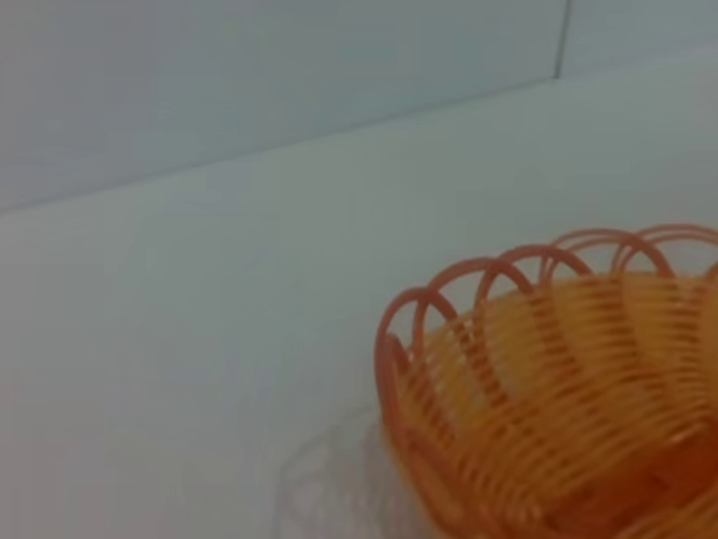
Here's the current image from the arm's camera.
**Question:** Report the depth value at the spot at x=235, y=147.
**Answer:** 508 mm

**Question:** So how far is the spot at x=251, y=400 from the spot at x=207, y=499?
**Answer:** 48 mm

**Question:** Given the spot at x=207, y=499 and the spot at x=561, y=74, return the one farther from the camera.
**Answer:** The spot at x=561, y=74

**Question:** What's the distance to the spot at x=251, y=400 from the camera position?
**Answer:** 340 mm

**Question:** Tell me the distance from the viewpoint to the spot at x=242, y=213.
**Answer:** 460 mm

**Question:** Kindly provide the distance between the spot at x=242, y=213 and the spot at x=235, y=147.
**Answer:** 59 mm

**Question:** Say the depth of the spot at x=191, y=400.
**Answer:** 337 mm

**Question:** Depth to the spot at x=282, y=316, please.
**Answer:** 387 mm

